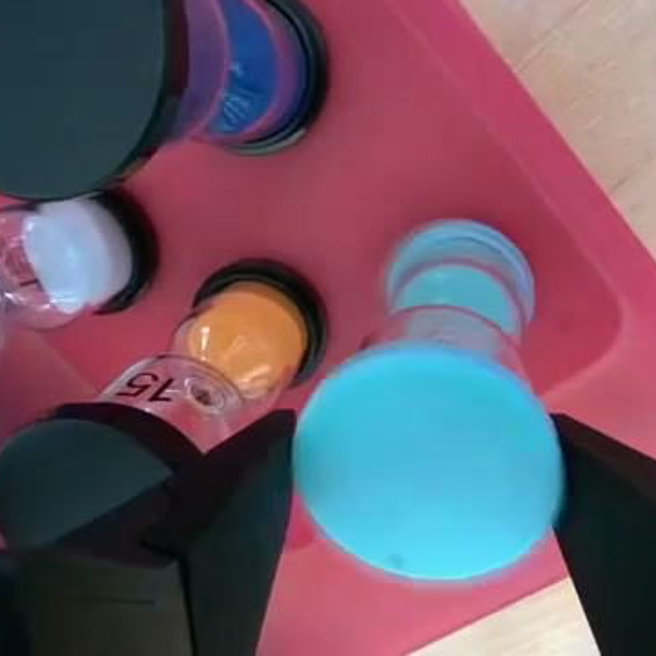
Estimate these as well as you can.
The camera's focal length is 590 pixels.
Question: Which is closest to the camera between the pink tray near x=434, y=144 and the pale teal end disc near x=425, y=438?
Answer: The pale teal end disc.

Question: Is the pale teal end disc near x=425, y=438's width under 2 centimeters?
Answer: No.

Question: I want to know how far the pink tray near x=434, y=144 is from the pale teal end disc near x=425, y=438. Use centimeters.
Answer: Approximately 10.8 centimeters.

